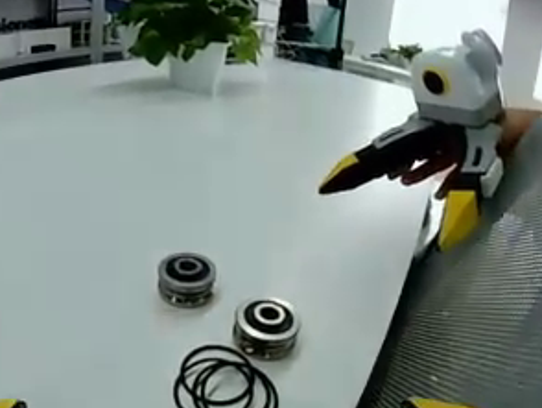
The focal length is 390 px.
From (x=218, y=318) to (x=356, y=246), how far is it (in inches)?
6.73

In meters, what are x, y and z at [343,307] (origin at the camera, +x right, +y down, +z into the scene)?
(0.057, 0.078, 0.288)

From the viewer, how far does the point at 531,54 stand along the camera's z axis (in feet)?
14.325

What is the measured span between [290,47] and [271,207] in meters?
1.962

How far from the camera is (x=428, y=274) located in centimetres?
33.7

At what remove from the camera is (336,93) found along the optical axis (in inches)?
47.87

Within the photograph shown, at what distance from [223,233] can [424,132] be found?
0.209 m

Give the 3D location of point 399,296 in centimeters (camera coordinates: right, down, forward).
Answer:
(11.0, 7.6, 31.4)

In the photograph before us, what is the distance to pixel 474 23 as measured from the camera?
15.174ft

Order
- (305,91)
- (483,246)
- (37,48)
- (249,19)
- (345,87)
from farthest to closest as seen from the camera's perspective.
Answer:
(37,48) → (345,87) → (305,91) → (249,19) → (483,246)

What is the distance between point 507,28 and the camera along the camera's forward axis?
14.497 feet

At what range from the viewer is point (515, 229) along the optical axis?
10.37 inches

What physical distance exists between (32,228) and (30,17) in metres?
2.856

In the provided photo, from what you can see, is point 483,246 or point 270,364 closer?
point 270,364

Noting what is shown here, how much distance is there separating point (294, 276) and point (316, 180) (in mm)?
219

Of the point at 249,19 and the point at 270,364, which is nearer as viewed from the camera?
the point at 270,364

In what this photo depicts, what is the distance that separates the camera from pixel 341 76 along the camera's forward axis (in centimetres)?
174.8

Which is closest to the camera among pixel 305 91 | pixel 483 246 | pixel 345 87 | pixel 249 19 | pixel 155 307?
pixel 155 307

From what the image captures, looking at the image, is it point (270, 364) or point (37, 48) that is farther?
point (37, 48)

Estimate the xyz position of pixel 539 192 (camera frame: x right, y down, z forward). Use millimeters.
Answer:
(215, -12, 258)

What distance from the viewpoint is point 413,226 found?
1.428ft

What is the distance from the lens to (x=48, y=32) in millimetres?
2139

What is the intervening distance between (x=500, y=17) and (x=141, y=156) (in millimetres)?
5863
